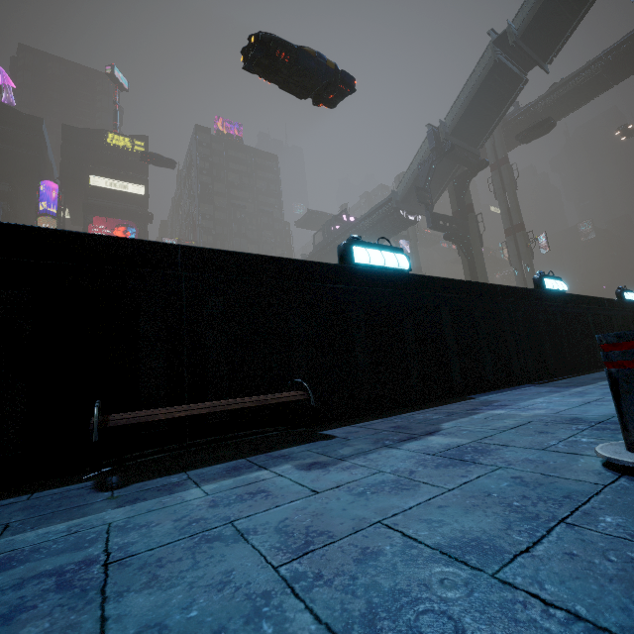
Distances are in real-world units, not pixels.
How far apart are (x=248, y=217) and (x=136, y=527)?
6745 centimetres

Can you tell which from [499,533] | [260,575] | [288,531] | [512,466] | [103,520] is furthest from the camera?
[512,466]

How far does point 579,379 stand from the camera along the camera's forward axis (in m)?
5.77

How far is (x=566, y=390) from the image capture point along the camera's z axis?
4395 millimetres

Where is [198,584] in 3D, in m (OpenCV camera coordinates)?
(-0.33, 0.76, 0.90)

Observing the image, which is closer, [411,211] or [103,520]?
[103,520]

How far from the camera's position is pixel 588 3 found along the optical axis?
23203mm

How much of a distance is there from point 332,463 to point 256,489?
0.54m

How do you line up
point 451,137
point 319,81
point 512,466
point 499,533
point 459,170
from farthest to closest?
1. point 459,170
2. point 451,137
3. point 319,81
4. point 512,466
5. point 499,533

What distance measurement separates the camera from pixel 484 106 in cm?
2736

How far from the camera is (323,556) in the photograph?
0.98 metres

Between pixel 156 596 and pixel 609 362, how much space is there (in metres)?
1.99

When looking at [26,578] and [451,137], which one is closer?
[26,578]

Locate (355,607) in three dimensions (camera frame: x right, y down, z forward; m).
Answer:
(0.09, 0.69, 0.75)

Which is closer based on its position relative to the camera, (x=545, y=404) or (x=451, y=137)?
(x=545, y=404)

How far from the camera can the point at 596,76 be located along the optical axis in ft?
112

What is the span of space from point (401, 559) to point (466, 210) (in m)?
36.1

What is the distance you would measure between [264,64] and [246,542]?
14.8 metres

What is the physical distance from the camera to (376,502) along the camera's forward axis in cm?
133

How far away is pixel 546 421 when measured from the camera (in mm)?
2562

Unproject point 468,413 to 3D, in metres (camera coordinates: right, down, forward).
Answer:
(1.59, 1.02, 3.33)

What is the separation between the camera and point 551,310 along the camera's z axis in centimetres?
714

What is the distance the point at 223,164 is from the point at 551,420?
235 feet
